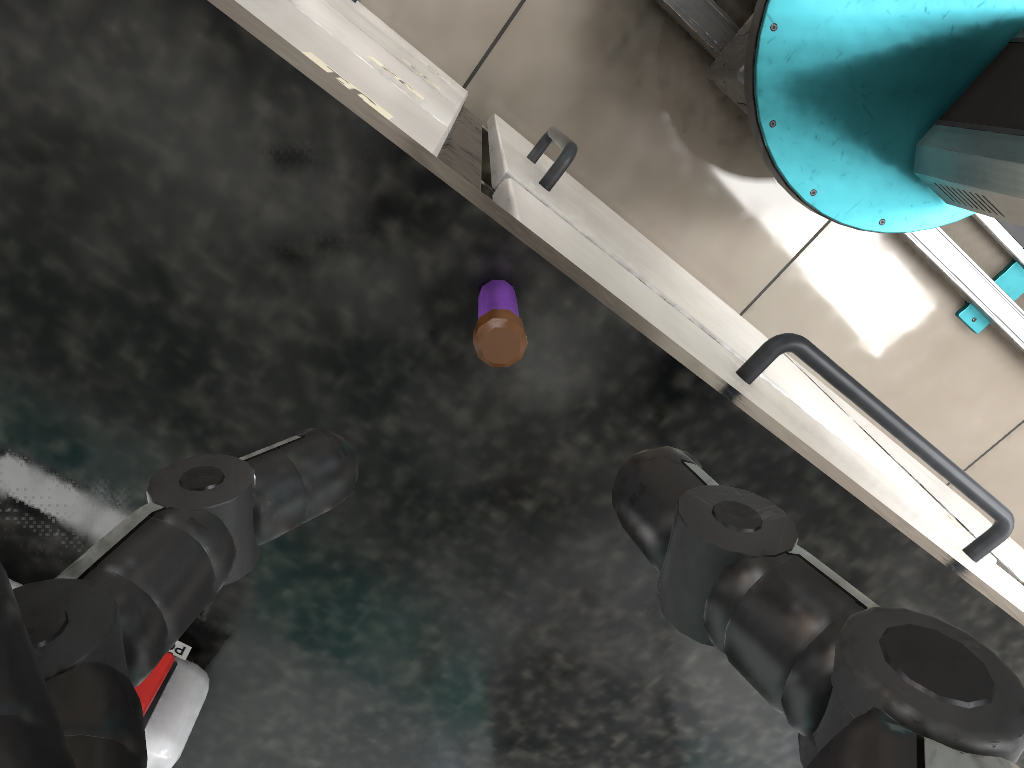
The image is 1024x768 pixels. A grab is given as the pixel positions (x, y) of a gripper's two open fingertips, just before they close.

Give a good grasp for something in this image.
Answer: [[440, 313], [554, 306]]

